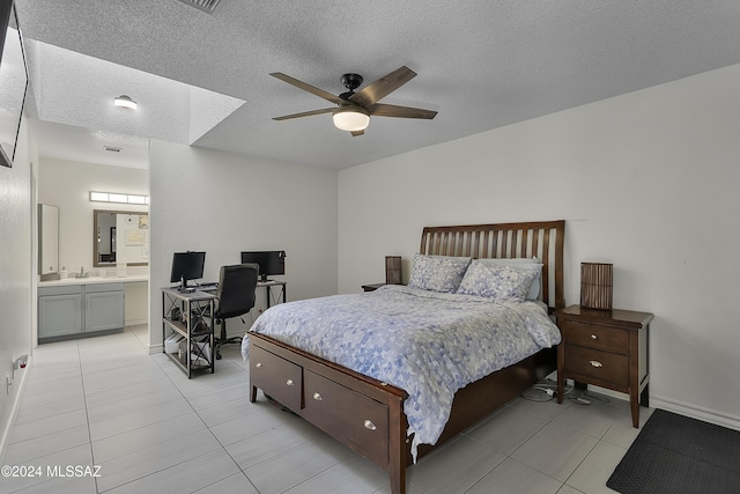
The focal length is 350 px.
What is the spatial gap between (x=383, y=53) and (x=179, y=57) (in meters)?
1.38

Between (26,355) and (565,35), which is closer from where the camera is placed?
(565,35)

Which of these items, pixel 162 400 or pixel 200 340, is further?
pixel 200 340

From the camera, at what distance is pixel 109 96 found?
3723mm

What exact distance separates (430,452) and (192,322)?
109 inches

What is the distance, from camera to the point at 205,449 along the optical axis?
7.22 feet

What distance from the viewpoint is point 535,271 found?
3.18m

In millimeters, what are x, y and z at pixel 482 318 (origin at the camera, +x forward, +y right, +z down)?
(2424, 791, 503)

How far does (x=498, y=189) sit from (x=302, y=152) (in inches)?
102

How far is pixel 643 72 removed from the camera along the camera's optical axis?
256cm

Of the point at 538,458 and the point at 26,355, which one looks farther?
the point at 26,355

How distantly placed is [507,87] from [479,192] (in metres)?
1.33

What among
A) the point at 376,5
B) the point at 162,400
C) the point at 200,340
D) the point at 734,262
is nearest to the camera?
the point at 376,5

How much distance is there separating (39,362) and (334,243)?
12.9 ft

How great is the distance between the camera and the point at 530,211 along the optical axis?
11.6ft

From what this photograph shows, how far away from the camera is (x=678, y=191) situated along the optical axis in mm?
2672

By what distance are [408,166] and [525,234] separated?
190 centimetres

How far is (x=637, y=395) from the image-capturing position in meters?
2.44

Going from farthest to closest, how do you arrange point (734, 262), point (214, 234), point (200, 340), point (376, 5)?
point (214, 234) > point (200, 340) > point (734, 262) > point (376, 5)

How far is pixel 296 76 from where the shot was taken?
2.63 meters

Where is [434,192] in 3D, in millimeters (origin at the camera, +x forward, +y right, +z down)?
(4418, 820, -695)

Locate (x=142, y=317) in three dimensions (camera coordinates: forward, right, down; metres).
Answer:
(5.66, -3.72, 1.16)

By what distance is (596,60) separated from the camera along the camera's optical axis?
2.41m
